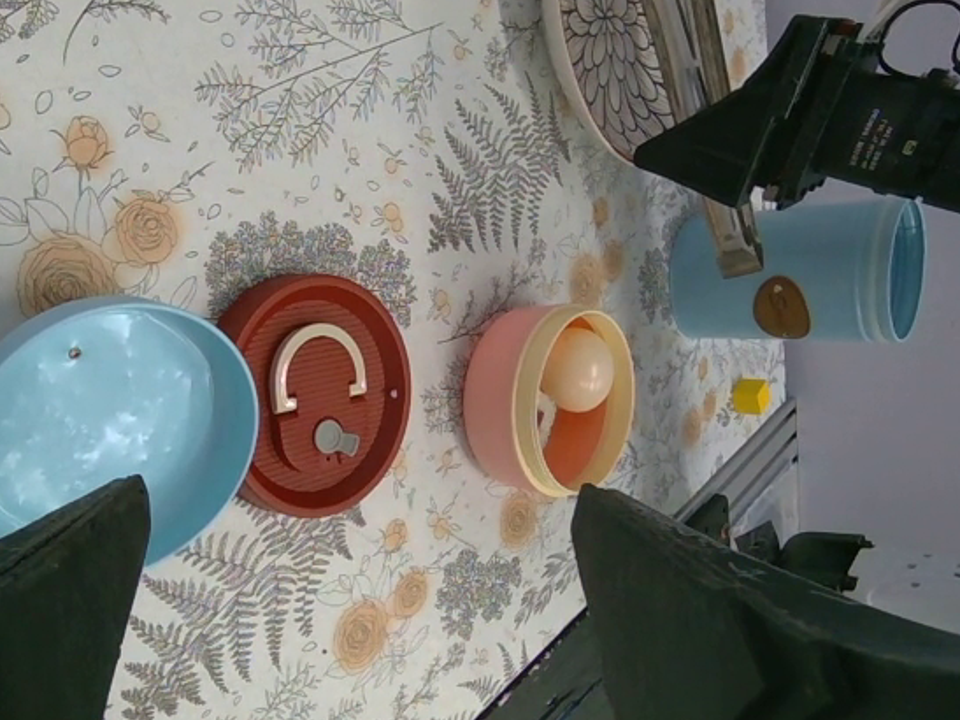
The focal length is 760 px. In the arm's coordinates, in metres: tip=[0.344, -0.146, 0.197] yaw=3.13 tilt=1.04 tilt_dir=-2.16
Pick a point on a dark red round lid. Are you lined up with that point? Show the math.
Dark red round lid: pixel (318, 420)
Going straight down, the gripper lands at: (42, 439)
Error right in the picture ≈ 0.126 m
Error up in the picture ≈ 0.001 m
Picture right, in the arm's axes = (cos(yaw), sin(yaw)) = (cos(3.13), sin(3.13)) = (-1.000, 0.012)
Picture up, in the arm's axes = (-sin(yaw), cos(yaw)) = (-0.012, -1.000)
Move = error right × picture right + error up × picture up = 0.126 × (-1.000, 0.012) + 0.001 × (-0.012, -1.000) = (-0.126, 0.001) m
New position = tip + move = (0.344, -0.146) + (-0.126, 0.001) = (0.218, -0.145) m
Distance to move = √((-0.126)² + 0.001²) = 0.126 m
Lined up (within 0.02 m)? 0.126 ≥ 0.02, so no
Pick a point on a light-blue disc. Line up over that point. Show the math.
Light-blue disc: pixel (99, 424)
Going straight down, the gripper lands at: (42, 439)
Error right in the picture ≈ 0.021 m
Error up in the picture ≈ 0.005 m
Picture right, in the arm's axes = (cos(yaw), sin(yaw)) = (cos(3.13), sin(3.13)) = (-1.000, 0.012)
Picture up, in the arm's axes = (-sin(yaw), cos(yaw)) = (-0.012, -1.000)
Move = error right × picture right + error up × picture up = 0.021 × (-1.000, 0.012) + 0.005 × (-0.012, -1.000) = (-0.021, -0.005) m
New position = tip + move = (0.344, -0.146) + (-0.021, -0.005) = (0.323, -0.151) m
Distance to move = √((-0.021)² + (-0.005)²) = 0.022 m
Lined up to begin with (within 0.02 m)? 0.022 ≥ 0.02, so no
